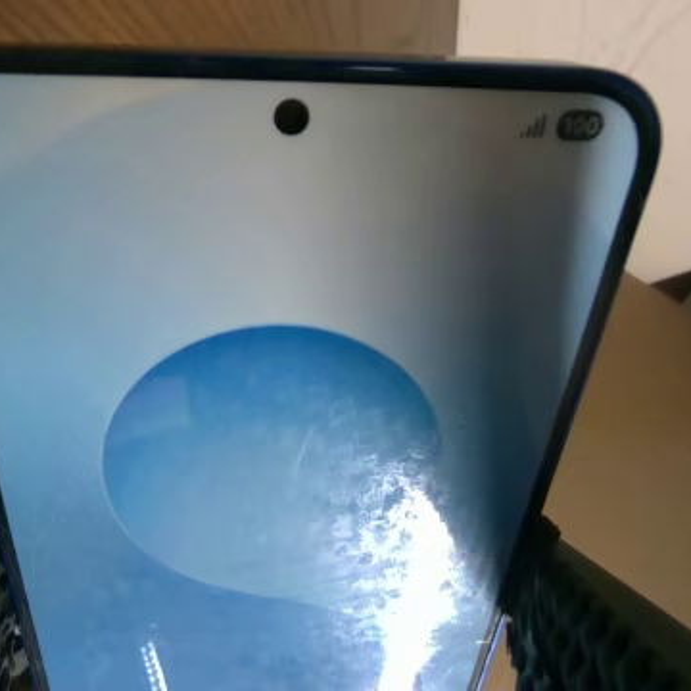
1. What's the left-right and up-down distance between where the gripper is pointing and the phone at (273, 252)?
0.00 metres to the right, 0.05 metres up
